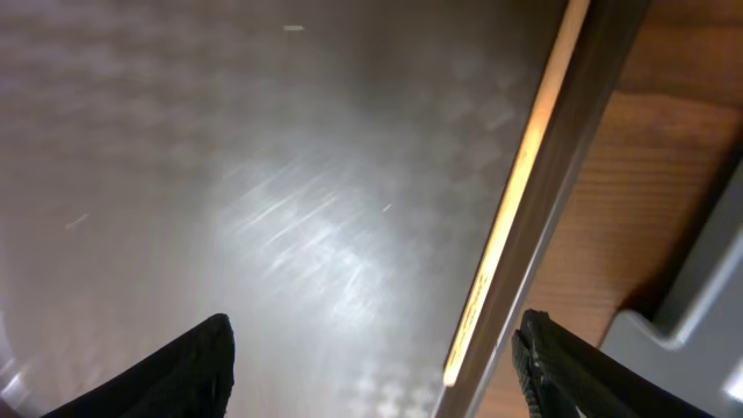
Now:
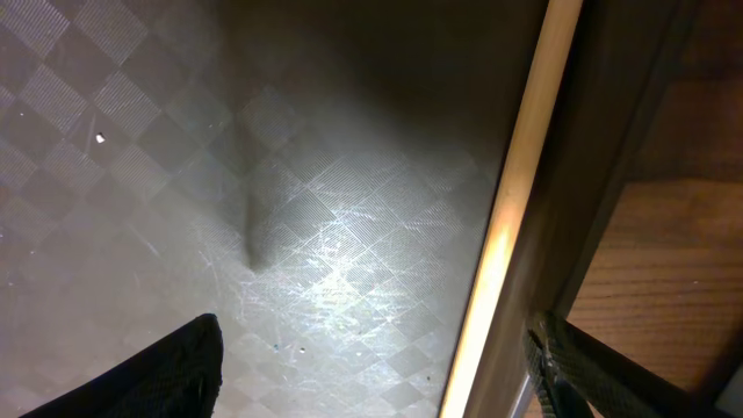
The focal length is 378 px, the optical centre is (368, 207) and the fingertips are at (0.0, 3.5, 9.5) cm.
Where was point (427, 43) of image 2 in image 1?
out of view
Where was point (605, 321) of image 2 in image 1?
[603, 203]
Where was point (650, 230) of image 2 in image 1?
[633, 131]
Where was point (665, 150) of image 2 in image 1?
[644, 72]
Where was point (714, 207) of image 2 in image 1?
[674, 116]
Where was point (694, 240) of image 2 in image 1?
[663, 142]
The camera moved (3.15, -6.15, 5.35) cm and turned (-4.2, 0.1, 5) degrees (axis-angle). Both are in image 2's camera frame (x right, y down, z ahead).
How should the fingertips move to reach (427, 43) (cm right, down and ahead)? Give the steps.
In image 1: out of view, so can't triangulate
Estimated depth ≈ 8.6 cm
Right of the camera = (x − centre x) × depth ÷ focal length = (427 − 368) × 8.6 ÷ 378 = 1.3 cm
Down from the camera = (y − centre y) × depth ÷ focal length = (43 − 207) × 8.6 ÷ 378 = -3.7 cm
Offset = (right, down, depth) − fingertips = (1.3, -3.7, 8.6) − (0.0, 3.5, 9.5) = (1.3, -7.2, -0.9) cm
Is that point where the fingertips would close? no
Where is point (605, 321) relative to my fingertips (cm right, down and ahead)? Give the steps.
In image 1: (603, 203)
Lens distortion: small
With the camera's turn undone = (603, 203) rotated by (4.2, -0.1, -5) degrees = (601, 155)
Parallax in y = 155 − 321 = -166 px
Pixels from centre = 155 − 207 = -52 px
Depth = (focal length × move down − pixels from centre × move ahead) ÷ parallax = (378 × (-6.15) − (-52) × 5.35) ÷ (-166) = (-2324.7 − (-278.2)) ÷ (-166) = -2046.5 ÷ (-166) = 12.3 cm
Right of the camera = (x − centre x) × depth ÷ focal length = (605 − 368) × 12.3 ÷ 378 = 7.7 cm
Down from the camera = (y − centre y) × depth ÷ focal length = (321 − 207) × 12.3 ÷ 378 = 3.7 cm
Offset = (right, down, depth) − fingertips = (7.7, 3.7, 12.3) − (0.0, 3.5, 9.5) = (7.7, 0.2, 2.8) cm
Is that point where the fingertips would close? no
